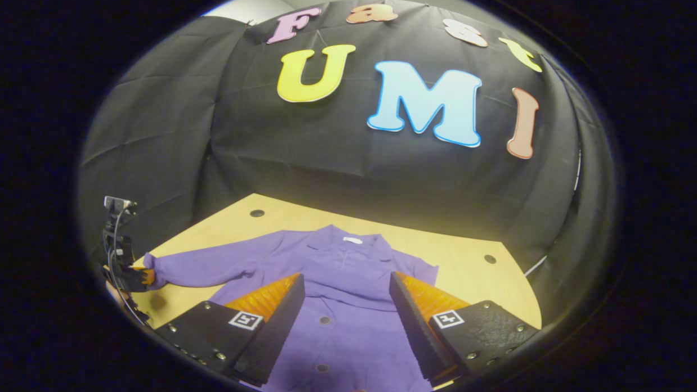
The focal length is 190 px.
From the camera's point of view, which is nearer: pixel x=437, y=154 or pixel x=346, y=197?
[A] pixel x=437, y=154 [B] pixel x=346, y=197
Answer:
A
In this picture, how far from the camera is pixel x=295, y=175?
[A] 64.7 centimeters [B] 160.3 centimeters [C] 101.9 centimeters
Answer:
A
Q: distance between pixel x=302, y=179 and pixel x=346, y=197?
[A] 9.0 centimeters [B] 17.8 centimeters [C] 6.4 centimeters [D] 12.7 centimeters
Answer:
B
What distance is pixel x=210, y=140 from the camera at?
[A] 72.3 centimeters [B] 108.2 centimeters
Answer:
A
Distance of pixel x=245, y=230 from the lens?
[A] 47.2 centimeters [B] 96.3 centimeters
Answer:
A
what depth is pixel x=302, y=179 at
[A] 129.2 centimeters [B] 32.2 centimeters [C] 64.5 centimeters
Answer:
C
